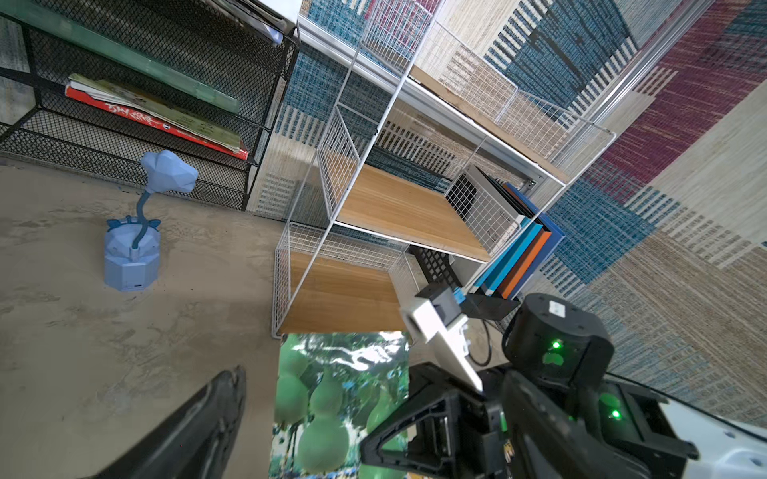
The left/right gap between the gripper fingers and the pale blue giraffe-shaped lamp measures 31.5 centimetres to the left.
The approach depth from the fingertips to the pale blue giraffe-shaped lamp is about 25.0 centimetres.
